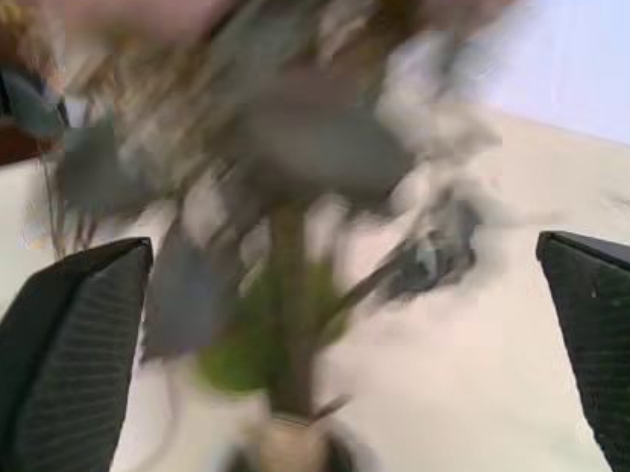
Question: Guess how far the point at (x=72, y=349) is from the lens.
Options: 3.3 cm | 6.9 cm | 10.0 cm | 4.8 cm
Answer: 6.9 cm

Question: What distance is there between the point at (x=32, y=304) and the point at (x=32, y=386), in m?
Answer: 0.013 m

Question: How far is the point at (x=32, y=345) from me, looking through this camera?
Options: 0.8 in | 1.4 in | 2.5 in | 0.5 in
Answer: 2.5 in

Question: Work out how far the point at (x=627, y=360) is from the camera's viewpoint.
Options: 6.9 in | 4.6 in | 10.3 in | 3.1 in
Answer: 3.1 in

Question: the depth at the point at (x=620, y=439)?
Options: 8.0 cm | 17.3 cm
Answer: 8.0 cm

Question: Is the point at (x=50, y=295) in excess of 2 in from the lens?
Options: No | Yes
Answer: Yes

